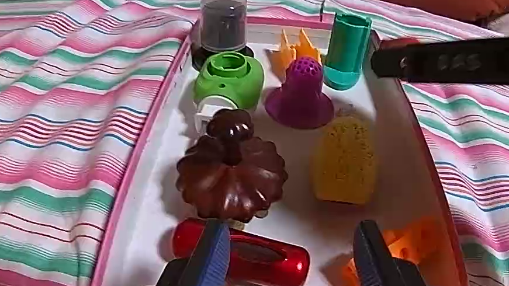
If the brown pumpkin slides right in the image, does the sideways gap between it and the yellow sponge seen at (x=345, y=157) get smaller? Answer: yes
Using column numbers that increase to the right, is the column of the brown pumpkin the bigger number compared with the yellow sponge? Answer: no
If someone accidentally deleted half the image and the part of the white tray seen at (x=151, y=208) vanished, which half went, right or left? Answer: left
